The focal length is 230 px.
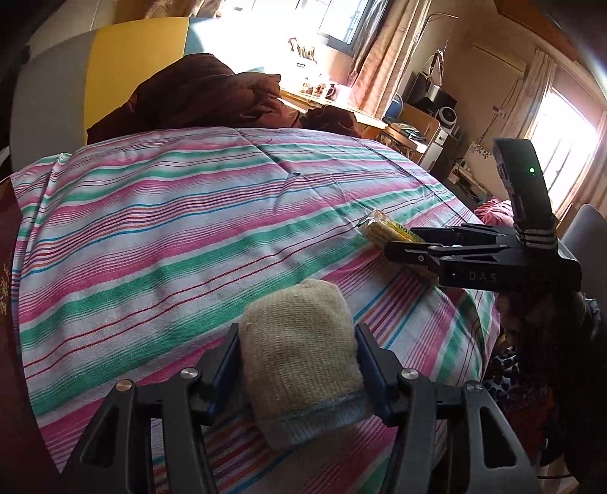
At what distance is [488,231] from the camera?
0.165 metres

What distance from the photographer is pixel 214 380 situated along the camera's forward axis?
2.84 inches

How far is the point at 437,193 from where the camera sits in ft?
1.597

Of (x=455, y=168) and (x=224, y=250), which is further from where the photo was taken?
(x=455, y=168)

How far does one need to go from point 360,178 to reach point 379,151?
293 millimetres

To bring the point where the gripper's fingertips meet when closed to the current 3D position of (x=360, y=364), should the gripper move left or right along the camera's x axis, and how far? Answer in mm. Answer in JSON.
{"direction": "right", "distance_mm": 28}

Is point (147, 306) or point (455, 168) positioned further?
point (455, 168)

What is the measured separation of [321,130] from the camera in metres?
0.546

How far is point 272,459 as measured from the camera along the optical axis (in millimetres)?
82

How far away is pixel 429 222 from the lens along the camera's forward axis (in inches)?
13.11

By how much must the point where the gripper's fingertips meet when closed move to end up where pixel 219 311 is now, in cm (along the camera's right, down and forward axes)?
(-4.6, -0.7, 0.1)

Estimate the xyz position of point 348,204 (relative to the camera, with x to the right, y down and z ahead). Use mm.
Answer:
(62, -76, 279)

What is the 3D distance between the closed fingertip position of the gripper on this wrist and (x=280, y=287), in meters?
0.036

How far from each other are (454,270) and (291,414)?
12.7 cm

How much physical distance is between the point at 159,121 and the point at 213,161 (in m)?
0.197

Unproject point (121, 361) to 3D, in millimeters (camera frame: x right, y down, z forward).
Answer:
(-93, 50, 88)

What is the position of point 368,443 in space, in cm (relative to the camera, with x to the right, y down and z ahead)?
(3.8, 9.7, 9.6)

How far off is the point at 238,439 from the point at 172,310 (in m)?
0.081

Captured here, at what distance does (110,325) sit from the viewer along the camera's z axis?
9.8 centimetres

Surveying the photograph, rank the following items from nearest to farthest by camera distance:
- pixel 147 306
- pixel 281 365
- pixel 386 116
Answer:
pixel 281 365 < pixel 147 306 < pixel 386 116

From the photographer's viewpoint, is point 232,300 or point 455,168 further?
point 455,168

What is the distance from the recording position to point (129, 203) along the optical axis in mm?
164

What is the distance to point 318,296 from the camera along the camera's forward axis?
112mm

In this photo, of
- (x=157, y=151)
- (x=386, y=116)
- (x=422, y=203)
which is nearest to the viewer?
(x=157, y=151)

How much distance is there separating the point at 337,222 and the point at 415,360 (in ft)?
0.509

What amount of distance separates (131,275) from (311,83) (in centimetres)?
140.4

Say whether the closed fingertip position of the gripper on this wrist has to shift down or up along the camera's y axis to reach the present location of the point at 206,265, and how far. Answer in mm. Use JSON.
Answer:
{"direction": "up", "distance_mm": 35}
